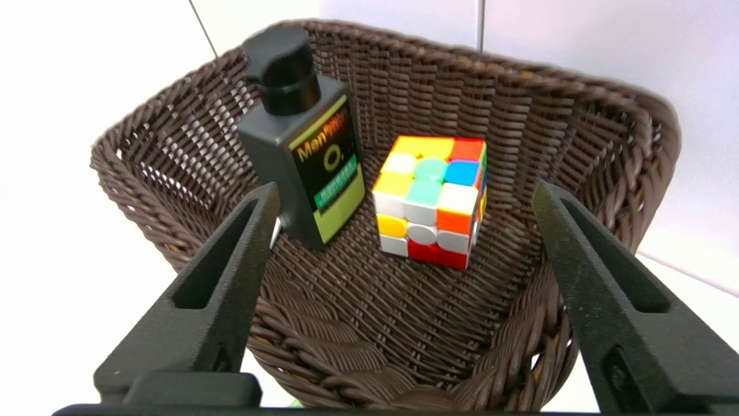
(1) I want to know how far the multicoloured cube is from the camera. [centimeters] Answer in a sentence.
Solution: The depth of the multicoloured cube is 22.0 centimeters.
(2) I want to know how far the dark brown basket is from the camera. [centimeters] Answer in a sentence.
Solution: The depth of the dark brown basket is 22.4 centimeters.
(3) I want to know how far the black bottle is from the camera. [centimeters] Answer in a sentence.
Solution: The depth of the black bottle is 19.4 centimeters.
(4) Width across the black bottle, please. [centimeters] Answer in a sentence.
Solution: The black bottle is approximately 6.9 centimeters in width.
